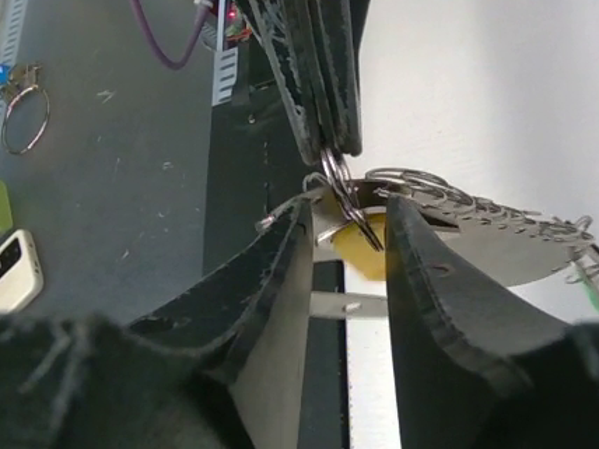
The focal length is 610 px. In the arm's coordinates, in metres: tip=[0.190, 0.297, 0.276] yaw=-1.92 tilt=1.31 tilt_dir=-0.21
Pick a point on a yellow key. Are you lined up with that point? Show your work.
Yellow key: pixel (356, 239)
Where the gripper would land if it went straight down: (556, 318)
Offset right in the picture ≈ -0.012 m
Offset up in the picture ≈ 0.000 m
Picture right, in the arm's axes = (cos(yaw), sin(yaw)) = (cos(-1.92), sin(-1.92)) = (-0.342, -0.940)
Picture up, in the arm's axes = (-sin(yaw), cos(yaw)) = (0.940, -0.342)
Move = offset right · picture right + offset up · picture up = -0.012 · (-0.342, -0.940) + 0.000 · (0.940, -0.342) = (0.004, 0.011) m
New position = tip + move = (0.190, 0.297) + (0.004, 0.011) = (0.194, 0.308) m
Length of the move = √(0.004² + 0.011²) = 0.012 m
Lined up (within 0.02 m)? 0.012 < 0.02, so yes
